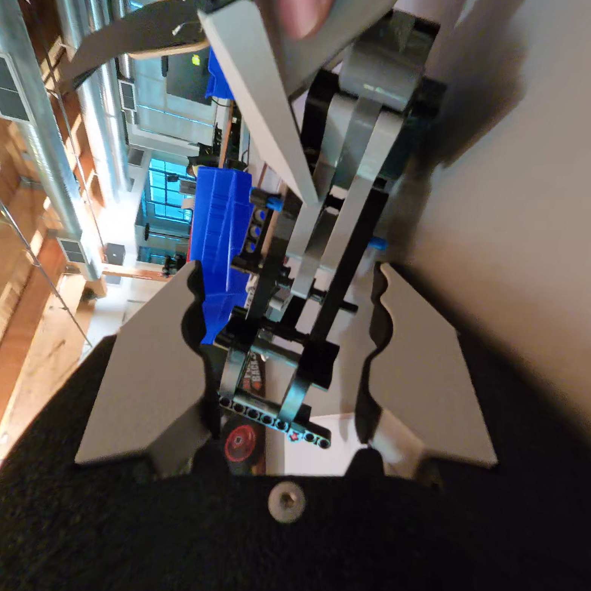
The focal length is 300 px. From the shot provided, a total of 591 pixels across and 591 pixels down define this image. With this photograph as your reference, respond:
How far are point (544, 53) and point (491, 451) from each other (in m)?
0.108

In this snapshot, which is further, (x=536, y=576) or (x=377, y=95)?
(x=377, y=95)

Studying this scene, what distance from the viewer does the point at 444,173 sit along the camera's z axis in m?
0.118

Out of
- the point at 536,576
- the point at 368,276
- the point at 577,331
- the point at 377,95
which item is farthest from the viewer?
the point at 368,276

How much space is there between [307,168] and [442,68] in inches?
3.01

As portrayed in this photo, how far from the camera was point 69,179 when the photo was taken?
162.83 inches

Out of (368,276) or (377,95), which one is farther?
(368,276)

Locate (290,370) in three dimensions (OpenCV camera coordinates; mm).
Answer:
(-5, 65, 264)

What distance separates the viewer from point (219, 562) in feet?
0.143

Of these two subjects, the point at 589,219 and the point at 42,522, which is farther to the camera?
the point at 589,219

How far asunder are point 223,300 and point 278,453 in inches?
7.17

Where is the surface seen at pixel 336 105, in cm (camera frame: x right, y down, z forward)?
(1.3, -6.2, 9.8)

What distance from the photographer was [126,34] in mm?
847

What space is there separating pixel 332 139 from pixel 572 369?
0.311 ft

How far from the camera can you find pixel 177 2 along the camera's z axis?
2.829 ft

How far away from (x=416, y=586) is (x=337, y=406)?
0.446ft

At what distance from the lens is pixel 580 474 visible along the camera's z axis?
0.226 feet

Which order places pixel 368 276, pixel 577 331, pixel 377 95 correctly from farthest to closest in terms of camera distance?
pixel 368 276 > pixel 377 95 > pixel 577 331

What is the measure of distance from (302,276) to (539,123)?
0.088 m

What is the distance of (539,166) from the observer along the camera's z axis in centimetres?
8.5

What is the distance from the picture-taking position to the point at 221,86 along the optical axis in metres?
0.392

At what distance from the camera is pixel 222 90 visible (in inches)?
15.61

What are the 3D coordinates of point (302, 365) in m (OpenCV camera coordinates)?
(0.003, 0.031, 0.137)
